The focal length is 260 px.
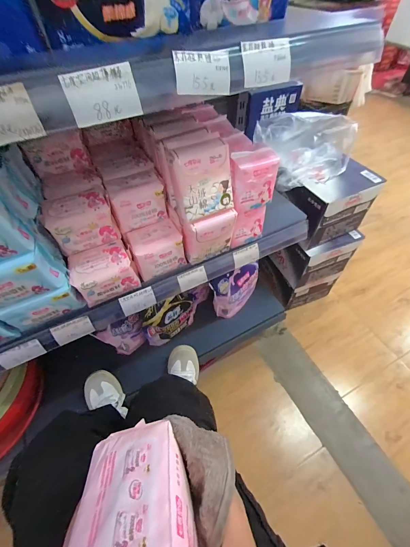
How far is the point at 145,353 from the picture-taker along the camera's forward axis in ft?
2.897

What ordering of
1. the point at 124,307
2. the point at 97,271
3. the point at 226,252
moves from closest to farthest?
1. the point at 97,271
2. the point at 124,307
3. the point at 226,252

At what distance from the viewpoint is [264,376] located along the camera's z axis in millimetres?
960

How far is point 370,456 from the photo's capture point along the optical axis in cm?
79.7

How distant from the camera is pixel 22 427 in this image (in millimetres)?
730

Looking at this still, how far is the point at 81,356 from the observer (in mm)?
805

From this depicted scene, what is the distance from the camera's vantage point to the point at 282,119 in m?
0.717

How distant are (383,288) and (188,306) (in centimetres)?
93.1

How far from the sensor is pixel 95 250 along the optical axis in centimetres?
47.5

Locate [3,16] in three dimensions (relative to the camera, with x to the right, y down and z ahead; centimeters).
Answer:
(-17.9, -22.8, 22.9)

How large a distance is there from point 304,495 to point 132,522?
85.3 cm

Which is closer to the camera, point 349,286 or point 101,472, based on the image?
point 101,472

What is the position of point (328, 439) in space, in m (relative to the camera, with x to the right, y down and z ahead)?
(0.408, 0.551, 0.856)

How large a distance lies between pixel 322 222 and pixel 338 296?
547mm

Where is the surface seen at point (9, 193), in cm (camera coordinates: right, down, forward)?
(-26.7, -10.9, 35.2)

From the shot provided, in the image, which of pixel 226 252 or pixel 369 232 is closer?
pixel 226 252

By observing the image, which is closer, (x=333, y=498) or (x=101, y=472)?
(x=101, y=472)

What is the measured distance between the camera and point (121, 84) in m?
0.270

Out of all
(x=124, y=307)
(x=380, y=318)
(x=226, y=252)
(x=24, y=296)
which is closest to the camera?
(x=24, y=296)

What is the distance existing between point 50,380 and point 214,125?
81.4cm

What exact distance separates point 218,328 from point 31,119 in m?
0.773

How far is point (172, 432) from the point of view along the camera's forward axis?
0.723 ft

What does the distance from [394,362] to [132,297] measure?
1.022 metres
